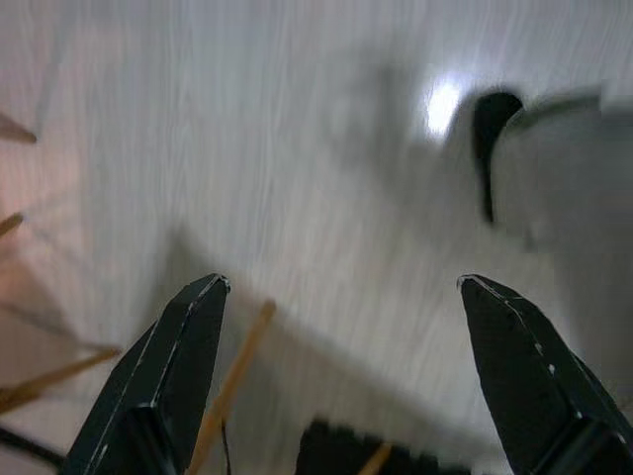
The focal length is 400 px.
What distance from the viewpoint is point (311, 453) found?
816 mm

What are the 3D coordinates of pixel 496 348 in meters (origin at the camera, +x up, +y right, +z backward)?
(-0.026, 0.041, -0.094)

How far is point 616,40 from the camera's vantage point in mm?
479

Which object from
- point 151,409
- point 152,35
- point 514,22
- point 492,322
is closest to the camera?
point 151,409

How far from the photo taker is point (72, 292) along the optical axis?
909 mm

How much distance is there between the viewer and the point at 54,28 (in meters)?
0.689

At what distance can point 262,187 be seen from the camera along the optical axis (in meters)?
0.666

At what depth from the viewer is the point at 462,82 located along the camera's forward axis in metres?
0.527

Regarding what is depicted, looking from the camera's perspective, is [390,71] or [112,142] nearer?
[390,71]

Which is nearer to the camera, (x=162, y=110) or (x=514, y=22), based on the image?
(x=514, y=22)

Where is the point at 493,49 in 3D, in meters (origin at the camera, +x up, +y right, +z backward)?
(0.238, 0.223, -0.514)

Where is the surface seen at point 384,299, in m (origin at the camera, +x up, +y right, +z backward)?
(-0.102, 0.106, -0.651)

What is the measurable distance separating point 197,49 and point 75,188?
0.403 meters

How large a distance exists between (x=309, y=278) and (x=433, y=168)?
270 mm

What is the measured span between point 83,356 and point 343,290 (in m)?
0.693

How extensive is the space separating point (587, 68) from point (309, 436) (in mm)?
769

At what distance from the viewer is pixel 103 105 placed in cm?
70.6

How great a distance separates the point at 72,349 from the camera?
963mm

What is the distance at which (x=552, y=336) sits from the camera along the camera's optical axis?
78 millimetres

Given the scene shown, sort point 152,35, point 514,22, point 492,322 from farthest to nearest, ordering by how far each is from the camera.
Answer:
point 152,35 > point 514,22 > point 492,322

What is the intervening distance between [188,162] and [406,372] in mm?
513

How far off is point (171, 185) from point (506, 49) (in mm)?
559
